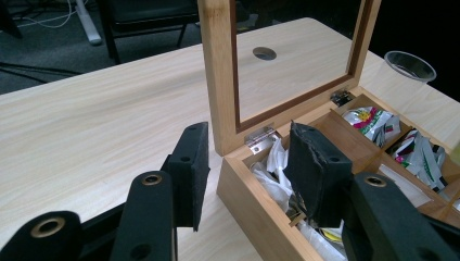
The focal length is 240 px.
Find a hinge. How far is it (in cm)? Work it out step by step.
Location: (259, 140)
Endpoints: (257, 129), (267, 146)
Apparent size = sqrt((267 - 257)^2 + (146 - 129)^2) = 20 px
Real size ≈ 1.9 cm
Depth = focal length * real size / apparent size = 240 * 1.9 / 20 = 22.8 cm
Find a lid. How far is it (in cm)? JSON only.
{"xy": [278, 66], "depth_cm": 22.4}
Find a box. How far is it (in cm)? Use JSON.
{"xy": [304, 106], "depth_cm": 26.2}
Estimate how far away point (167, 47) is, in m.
1.544
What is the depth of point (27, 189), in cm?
24.6
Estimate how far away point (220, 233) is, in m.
0.244
